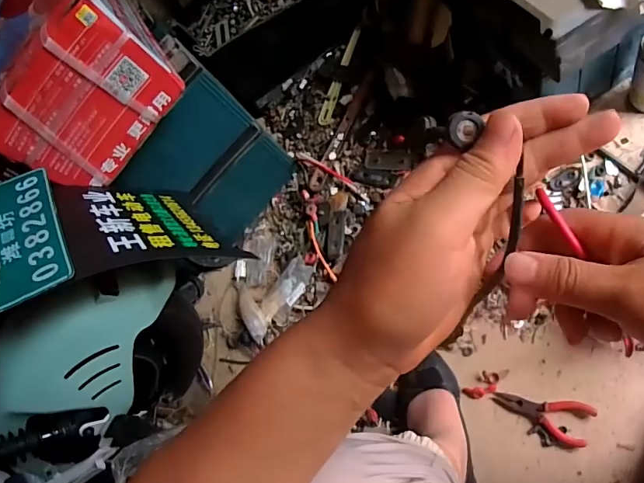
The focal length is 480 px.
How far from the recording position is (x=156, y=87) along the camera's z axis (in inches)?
21.53

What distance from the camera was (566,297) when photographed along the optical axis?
185 millimetres

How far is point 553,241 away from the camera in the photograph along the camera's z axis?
0.216 metres

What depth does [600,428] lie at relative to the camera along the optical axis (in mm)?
543

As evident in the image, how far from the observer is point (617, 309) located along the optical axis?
0.168 m

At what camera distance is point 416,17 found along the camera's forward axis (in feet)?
2.517

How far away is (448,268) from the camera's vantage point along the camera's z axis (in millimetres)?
174

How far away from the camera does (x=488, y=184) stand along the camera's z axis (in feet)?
0.578

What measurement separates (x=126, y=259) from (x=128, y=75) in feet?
0.701

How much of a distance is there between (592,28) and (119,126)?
0.583m

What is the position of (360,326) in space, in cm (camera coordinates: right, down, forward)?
(1.5, 3.3, 18.5)

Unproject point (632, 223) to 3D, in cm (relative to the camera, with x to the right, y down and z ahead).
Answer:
(13.8, -1.1, 18.3)

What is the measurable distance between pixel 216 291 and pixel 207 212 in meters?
0.177

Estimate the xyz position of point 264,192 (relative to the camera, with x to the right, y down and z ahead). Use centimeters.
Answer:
(-10.7, -8.9, 86.7)

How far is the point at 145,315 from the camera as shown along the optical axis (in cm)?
58.2

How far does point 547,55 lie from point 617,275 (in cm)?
44.2
